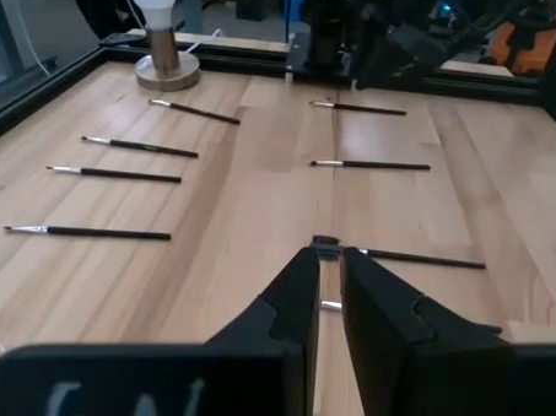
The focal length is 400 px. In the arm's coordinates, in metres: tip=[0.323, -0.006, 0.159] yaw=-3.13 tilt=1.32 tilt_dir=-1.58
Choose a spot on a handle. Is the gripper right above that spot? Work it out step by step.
Handle: pixel (58, 231)
Going straight down, the gripper lands: below the image
Offset right in the image ≈ -0.204 m
Offset up in the image ≈ 0.186 m
Image right, in the arm's axes = (cos(yaw), sin(yaw)) = (cos(-3.13), sin(-3.13)) = (-1.000, -0.012)
Image up, in the arm's axes = (-sin(yaw), cos(yaw)) = (0.012, -1.000)
Move = offset right × image right + offset up × image up = -0.204 × (-1.000, -0.012) + 0.186 × (0.012, -1.000) = (0.206, -0.184) m
Goal = tip + move = (0.323, -0.006) + (0.206, -0.184) = (0.529, -0.190) m
Length of the move = √(0.206² + (-0.184)²) = 0.276 m
Lined up (within 0.02 m)? 0.276 ≥ 0.02, so no
